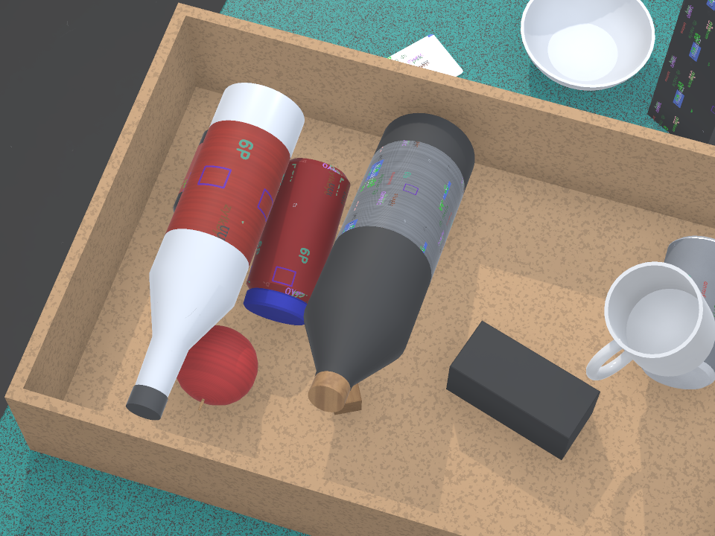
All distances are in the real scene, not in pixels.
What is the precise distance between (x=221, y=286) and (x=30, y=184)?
132.1cm

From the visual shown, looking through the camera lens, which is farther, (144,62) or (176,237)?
(144,62)

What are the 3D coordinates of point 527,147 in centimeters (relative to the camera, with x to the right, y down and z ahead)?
(15.4, -11.0, 147.9)

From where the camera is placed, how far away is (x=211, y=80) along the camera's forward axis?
1.546m

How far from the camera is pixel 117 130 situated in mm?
2636

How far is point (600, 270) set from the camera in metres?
1.483

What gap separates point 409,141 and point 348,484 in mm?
303

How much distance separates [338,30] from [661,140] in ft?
1.190

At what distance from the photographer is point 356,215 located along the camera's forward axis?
1376 mm

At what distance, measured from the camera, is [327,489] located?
1.265 meters

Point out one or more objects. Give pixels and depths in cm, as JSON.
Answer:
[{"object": "bottle", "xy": [214, 231], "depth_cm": 135.0}, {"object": "jar", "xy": [296, 240], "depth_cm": 141.2}]

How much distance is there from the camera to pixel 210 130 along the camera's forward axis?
4.628ft

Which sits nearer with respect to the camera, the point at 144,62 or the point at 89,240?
the point at 89,240

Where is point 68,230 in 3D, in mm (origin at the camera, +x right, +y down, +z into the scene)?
(-453, -59, 2554)

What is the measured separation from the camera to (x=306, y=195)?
1422 millimetres

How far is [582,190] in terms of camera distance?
4.977ft

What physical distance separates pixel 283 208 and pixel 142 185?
0.143 m

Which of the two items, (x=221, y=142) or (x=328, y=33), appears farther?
(x=328, y=33)
